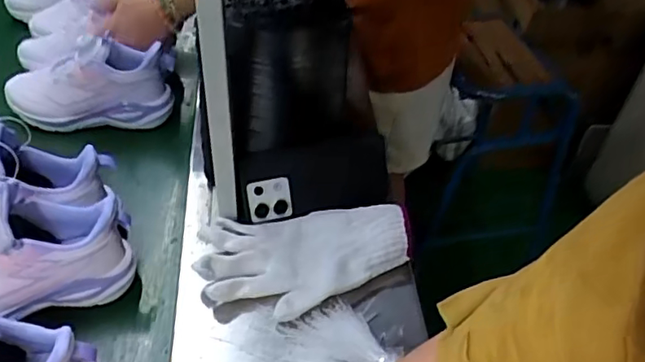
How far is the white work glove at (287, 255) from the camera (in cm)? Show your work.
Endpoints: (192, 267), (408, 249)
Real span ≈ 21.5 cm
Span in the image = √((408 − 192)² + (267 − 249)²) = 217 px
Focal length ≈ 580 px
Distance = focal length × real span / span in the image = 580 × 21.5 / 217 = 57.5 cm
